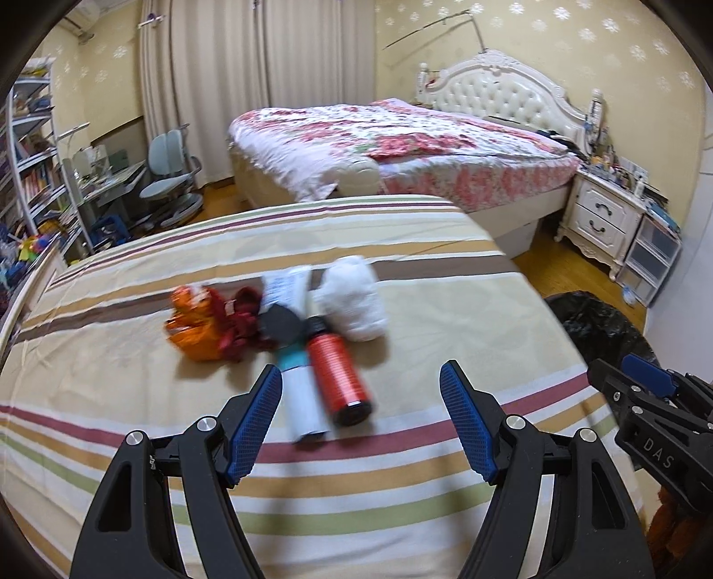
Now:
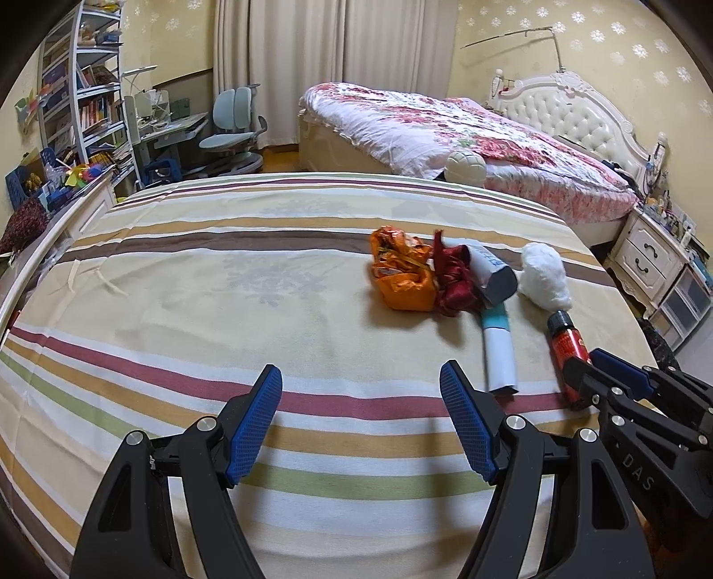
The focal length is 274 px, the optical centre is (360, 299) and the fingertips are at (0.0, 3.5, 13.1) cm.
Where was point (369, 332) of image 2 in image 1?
[174, 384]
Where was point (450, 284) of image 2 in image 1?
[226, 332]
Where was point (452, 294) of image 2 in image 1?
[221, 343]
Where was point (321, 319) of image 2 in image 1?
[147, 376]
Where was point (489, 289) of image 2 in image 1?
[270, 329]
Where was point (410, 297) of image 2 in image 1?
[197, 350]
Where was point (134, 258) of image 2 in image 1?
[57, 337]
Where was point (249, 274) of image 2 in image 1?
[117, 341]
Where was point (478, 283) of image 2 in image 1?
[260, 324]
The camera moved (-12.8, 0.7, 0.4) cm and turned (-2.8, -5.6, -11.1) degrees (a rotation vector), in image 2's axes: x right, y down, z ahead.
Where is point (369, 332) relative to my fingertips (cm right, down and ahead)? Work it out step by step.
In image 1: (174, 384)
Lens distortion: too large to triangulate
Depth by eye ≈ 16.3 cm
Right of the camera = (x - centre x) * depth / focal length = (369 - 360) * 16.3 / 274 = 0.5 cm
Down from the camera = (y - centre y) * depth / focal length = (332 - 299) * 16.3 / 274 = 2.0 cm
Offset = (right, down, depth) - fingertips = (0.5, 2.0, 16.3) - (0.0, 3.5, 13.1) = (0.5, -1.5, 3.2) cm
Between the fingers? no
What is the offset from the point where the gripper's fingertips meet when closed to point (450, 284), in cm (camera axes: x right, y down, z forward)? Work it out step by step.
In image 1: (226, 332)
Lens distortion: too large to triangulate
Depth by eye ≈ 16.5 cm
Right of the camera ≈ 5.6 cm
Down from the camera ≈ -1.0 cm
Offset = (right, down, depth) - fingertips = (5.6, -1.0, 16.5) - (0.0, 3.5, 13.1) = (5.6, -4.5, 3.4) cm
Between the fingers? no
